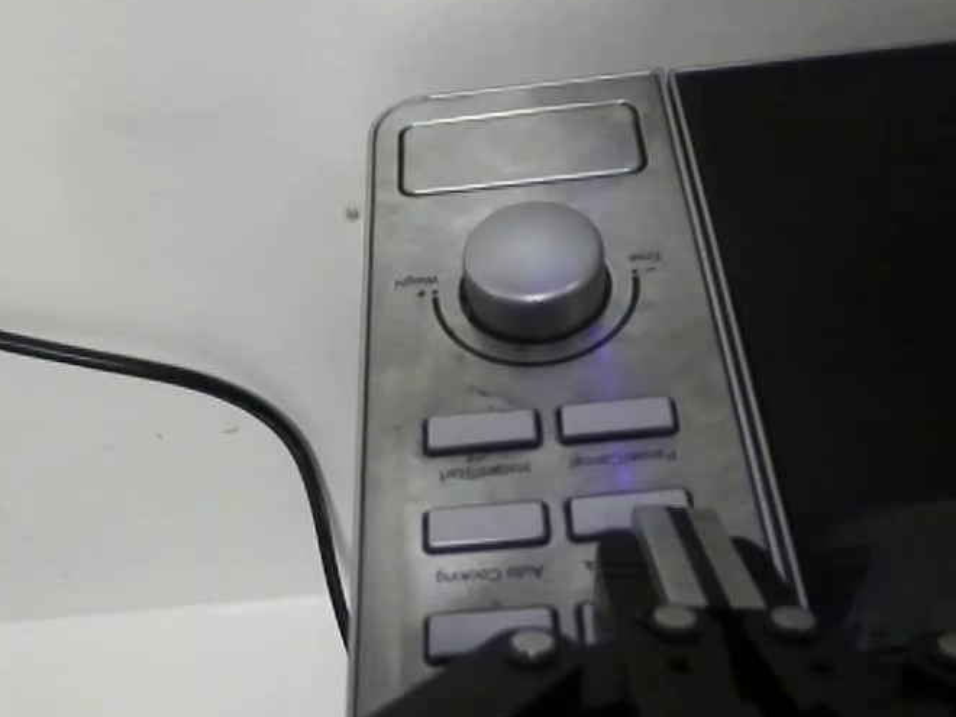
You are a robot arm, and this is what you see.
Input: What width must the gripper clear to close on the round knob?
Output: 3.1 centimeters
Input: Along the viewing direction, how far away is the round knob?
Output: 20.6 centimeters
